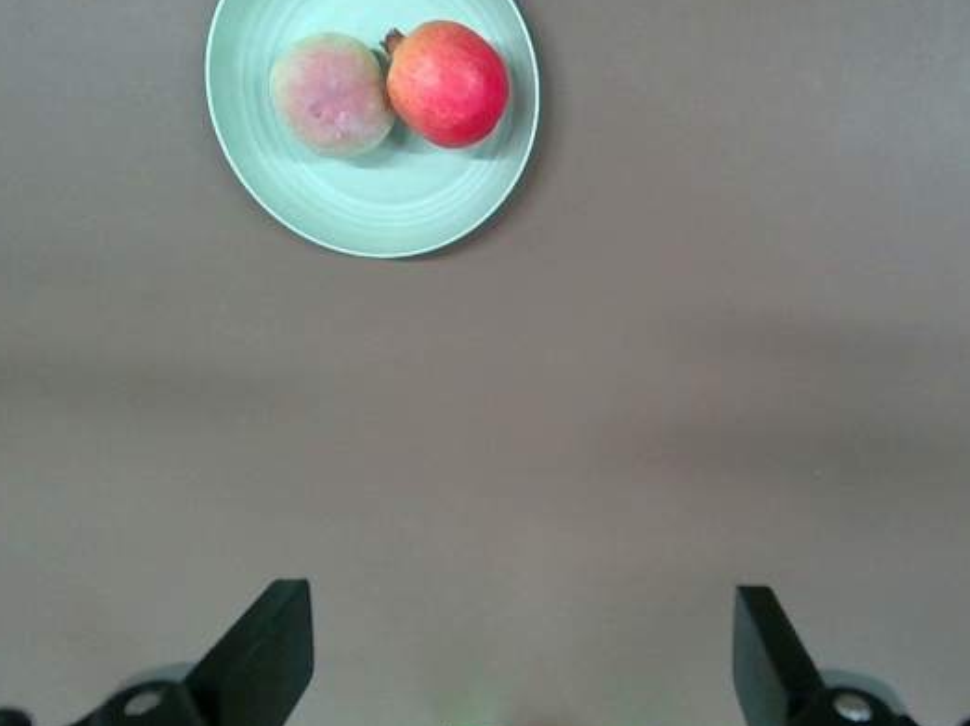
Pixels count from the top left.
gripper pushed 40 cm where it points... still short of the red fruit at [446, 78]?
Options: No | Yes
No
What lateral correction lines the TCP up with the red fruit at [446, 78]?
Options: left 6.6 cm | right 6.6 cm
left 6.6 cm
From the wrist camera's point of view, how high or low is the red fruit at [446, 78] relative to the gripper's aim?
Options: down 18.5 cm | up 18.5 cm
up 18.5 cm
